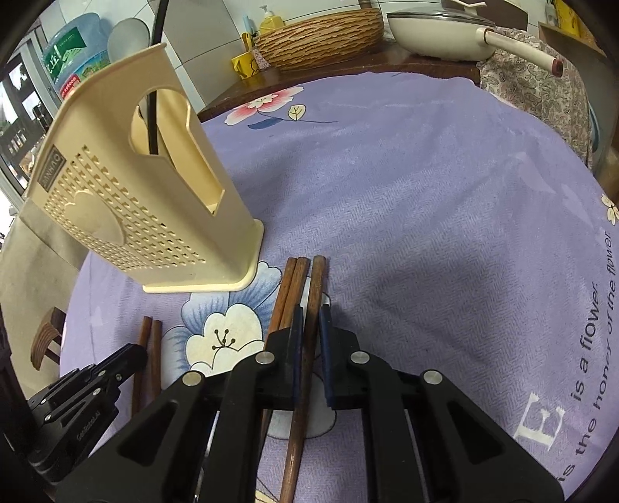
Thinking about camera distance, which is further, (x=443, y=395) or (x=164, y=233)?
(x=164, y=233)

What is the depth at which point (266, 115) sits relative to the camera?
13.02 inches

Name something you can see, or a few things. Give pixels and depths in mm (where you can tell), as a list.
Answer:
- holder (127, 194): 83 mm
- yellow mug (244, 66): 680 mm
- white pan (444, 35)
- single chopstick (316, 282): 139 mm
- wicker basket (320, 35)

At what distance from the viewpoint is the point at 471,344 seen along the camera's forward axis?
0.09 metres

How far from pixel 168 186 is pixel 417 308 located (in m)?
0.14

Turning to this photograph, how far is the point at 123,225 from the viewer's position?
0.10 metres

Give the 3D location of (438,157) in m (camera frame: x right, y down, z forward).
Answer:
(0.104, -0.073, 0.160)

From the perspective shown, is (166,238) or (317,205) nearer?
(166,238)

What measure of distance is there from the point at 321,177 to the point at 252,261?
0.09 metres

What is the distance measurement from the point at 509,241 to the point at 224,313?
190 millimetres

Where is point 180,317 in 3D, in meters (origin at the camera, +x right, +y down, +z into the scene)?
(-0.100, 0.053, 0.161)

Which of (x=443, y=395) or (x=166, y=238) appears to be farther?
(x=166, y=238)

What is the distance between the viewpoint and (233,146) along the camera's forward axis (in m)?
0.29

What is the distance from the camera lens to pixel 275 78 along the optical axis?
534 mm

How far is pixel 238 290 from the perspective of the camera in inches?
6.28

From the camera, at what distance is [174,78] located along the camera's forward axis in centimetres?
8.5

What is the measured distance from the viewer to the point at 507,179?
4.95 inches

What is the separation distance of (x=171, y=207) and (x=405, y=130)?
0.680ft
